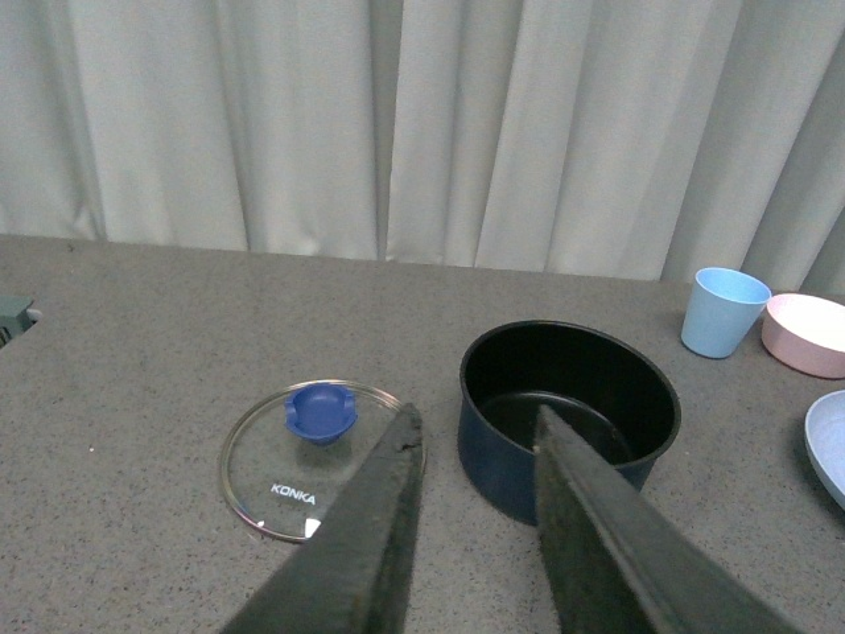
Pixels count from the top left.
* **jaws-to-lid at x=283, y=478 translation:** 0.120 meters left, 0.247 meters down, 0.222 meters forward
